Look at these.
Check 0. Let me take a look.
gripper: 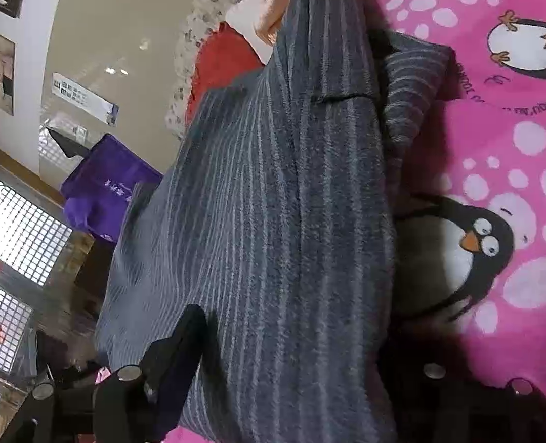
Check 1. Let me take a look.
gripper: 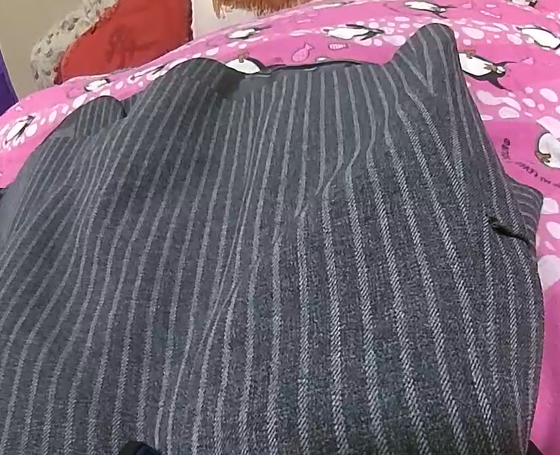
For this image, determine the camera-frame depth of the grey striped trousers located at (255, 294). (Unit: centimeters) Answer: Around 10.9 centimeters.
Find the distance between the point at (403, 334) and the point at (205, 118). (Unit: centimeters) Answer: Around 18.6 centimeters.
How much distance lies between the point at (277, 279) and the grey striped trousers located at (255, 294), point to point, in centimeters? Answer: Around 0.7 centimeters.
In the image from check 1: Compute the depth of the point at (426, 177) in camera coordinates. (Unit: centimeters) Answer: Around 11.7 centimeters.
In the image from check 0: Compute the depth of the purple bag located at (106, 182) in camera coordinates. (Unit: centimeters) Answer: Around 78.1 centimeters.
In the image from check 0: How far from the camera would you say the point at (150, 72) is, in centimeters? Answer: Around 133.2 centimeters.
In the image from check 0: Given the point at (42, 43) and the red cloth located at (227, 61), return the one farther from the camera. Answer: The point at (42, 43).
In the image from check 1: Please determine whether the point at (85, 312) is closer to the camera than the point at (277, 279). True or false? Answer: False.
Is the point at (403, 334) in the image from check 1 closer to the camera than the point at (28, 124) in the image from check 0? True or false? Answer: True.
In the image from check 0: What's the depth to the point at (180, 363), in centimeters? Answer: Around 8.7 centimeters.
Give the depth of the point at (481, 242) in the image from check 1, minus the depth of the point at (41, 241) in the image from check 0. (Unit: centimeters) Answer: -211.8 centimeters.
